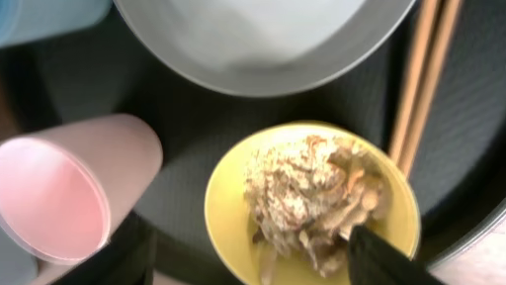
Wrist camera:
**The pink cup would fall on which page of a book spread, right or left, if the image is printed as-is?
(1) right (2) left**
2

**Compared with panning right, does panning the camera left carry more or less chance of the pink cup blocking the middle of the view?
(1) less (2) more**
2

